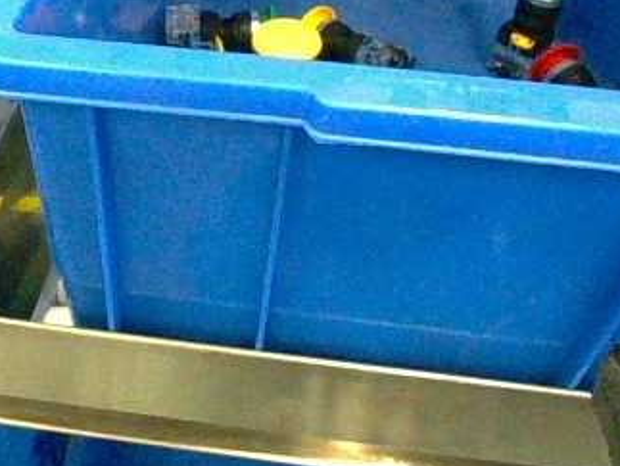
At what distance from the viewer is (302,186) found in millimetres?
277

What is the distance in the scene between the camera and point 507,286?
0.312 metres

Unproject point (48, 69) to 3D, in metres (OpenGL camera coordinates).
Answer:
(-0.083, 0.052, -0.233)

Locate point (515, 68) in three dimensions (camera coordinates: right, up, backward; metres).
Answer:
(0.144, 0.118, -0.556)

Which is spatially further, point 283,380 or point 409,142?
point 283,380

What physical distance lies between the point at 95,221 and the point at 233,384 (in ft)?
0.292

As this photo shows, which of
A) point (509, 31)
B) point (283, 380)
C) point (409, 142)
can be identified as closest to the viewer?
point (409, 142)

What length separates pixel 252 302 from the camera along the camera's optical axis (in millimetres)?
333

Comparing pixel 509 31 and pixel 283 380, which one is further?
pixel 509 31

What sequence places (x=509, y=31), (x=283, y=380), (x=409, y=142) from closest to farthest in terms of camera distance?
(x=409, y=142), (x=283, y=380), (x=509, y=31)

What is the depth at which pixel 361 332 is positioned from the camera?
13.53 inches

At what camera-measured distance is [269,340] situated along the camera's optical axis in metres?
0.352

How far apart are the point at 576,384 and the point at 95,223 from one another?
0.216 metres

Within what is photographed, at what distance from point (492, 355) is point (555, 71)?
0.241 meters

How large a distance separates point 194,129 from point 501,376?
0.189 m

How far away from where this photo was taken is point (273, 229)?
0.292 m

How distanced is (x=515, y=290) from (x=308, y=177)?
9.9cm

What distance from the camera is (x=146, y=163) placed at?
27.2 centimetres

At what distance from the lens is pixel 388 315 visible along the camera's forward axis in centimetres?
33.3

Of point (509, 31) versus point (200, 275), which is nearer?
point (200, 275)

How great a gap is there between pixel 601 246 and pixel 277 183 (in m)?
0.118

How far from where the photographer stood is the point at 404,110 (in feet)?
0.772

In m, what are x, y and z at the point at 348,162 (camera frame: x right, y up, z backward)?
(0.013, 0.025, -0.265)
